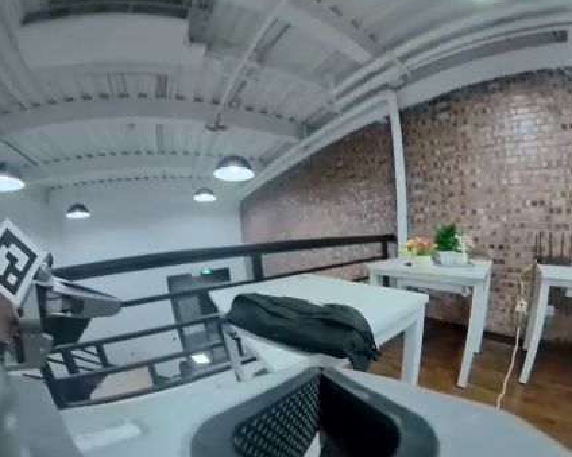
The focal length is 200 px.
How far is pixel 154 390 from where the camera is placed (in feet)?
3.041

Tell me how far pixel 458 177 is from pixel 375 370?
1.859 metres

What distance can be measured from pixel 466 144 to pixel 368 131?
1.207m

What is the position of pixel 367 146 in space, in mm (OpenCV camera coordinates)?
(983, -1066, 2400)

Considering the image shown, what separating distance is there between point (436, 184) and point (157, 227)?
19.734 ft

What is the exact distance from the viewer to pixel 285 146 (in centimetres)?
427.5

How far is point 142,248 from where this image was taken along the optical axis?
496.7 centimetres

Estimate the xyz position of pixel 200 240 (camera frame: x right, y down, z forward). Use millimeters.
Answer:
(-2435, 296, 5760)

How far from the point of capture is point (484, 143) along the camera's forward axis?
1.246 m

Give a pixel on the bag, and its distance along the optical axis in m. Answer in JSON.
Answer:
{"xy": [296, 322], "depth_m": 0.406}

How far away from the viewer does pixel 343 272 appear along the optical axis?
284.7 centimetres

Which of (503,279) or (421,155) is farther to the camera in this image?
(421,155)

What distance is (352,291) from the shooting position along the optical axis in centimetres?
76.0

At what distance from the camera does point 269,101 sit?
2836 millimetres

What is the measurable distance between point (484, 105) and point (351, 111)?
4.932ft

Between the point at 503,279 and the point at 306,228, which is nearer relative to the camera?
the point at 503,279

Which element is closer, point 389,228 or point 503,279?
point 503,279

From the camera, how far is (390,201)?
2144mm
